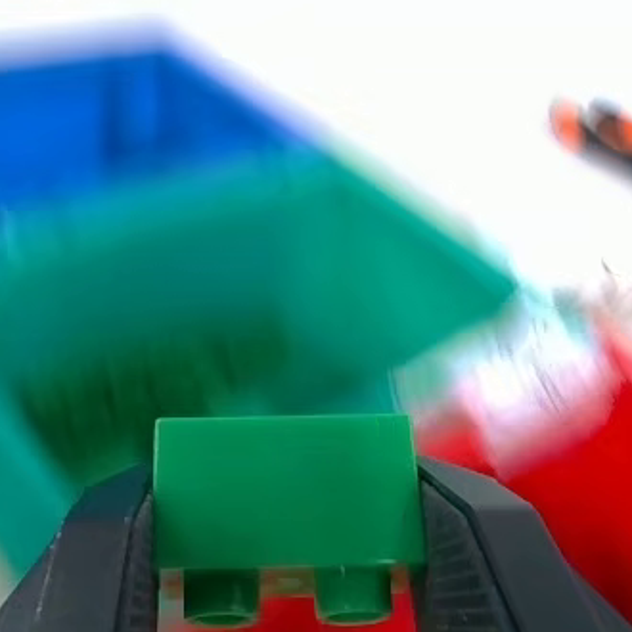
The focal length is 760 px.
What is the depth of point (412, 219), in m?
0.264
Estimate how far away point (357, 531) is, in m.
0.089
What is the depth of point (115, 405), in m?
0.252
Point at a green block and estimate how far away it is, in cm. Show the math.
Location: (259, 493)
Endpoints: (156, 523), (420, 517)
Span in the image = √((420 - 156)² + (523 - 517)²) = 264 px
Actual span ≈ 3.1 cm
Distance = focal length × actual span / span in the image = 760 × 3.1 / 264 = 8.9 cm
